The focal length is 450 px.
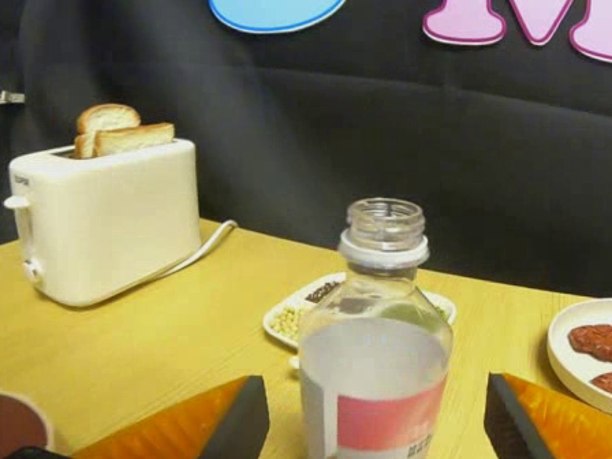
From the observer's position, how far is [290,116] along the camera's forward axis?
646 mm

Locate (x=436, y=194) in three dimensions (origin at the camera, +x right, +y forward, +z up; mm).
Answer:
(176, 586, 54)

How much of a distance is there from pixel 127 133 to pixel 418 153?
37.1 centimetres

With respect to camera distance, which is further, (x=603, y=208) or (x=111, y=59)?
(x=111, y=59)

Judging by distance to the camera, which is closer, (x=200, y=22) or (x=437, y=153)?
(x=437, y=153)

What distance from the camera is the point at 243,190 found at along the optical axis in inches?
28.26

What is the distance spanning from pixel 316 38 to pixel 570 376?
0.579 metres

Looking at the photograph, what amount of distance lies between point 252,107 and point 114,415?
1.776ft

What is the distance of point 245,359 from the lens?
352mm

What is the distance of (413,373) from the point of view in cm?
13.2

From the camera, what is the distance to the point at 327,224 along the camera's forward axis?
67.1 cm

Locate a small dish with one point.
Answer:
(290,320)

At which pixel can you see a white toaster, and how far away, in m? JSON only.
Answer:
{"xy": [105, 217], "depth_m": 0.419}

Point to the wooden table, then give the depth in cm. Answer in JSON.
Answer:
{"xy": [45, 332], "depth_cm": 38.5}

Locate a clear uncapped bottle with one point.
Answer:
(374, 376)

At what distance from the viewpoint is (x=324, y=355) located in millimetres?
139

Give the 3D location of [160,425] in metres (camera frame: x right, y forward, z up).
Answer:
(-0.046, 0.117, -0.067)

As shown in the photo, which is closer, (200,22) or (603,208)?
(603,208)

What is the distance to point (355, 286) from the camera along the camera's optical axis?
0.142 metres

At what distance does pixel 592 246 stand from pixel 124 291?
590 mm

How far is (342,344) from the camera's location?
13.5 cm
